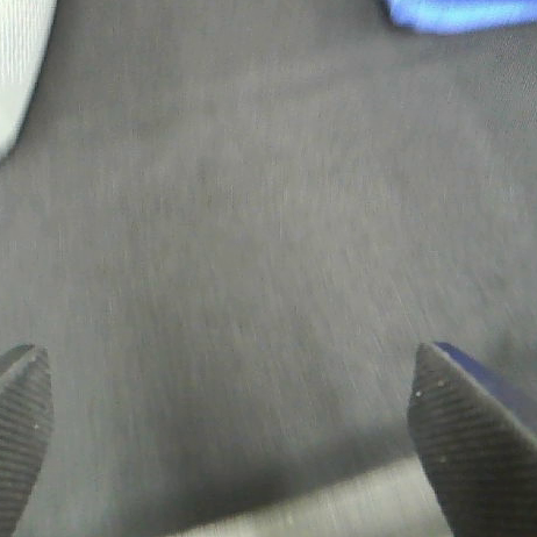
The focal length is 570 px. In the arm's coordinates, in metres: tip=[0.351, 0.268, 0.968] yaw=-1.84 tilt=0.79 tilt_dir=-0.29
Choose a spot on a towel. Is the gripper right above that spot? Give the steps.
Towel: at (428, 6)
Where the gripper would land: (214, 457)
Offset right in the image ≈ 0.166 m
Offset up in the image ≈ 0.339 m
Image right, in the arm's axes = (cos(yaw), sin(yaw)) = (cos(-1.84), sin(-1.84)) = (-0.266, -0.964)
Image up, in the arm's axes = (-sin(yaw), cos(yaw)) = (0.964, -0.266)
Move = offset right * image right + offset up * image up = 0.166 * (-0.266, -0.964) + 0.339 * (0.964, -0.266) = (0.283, -0.250) m
Target = tip + move = (0.351, 0.268) + (0.283, -0.250) = (0.634, 0.018) m
Length of the move = sqrt(0.283^2 + (-0.250)^2) = 0.378 m
Lined up (within 0.02 m)? 0.378 >= 0.02, so no
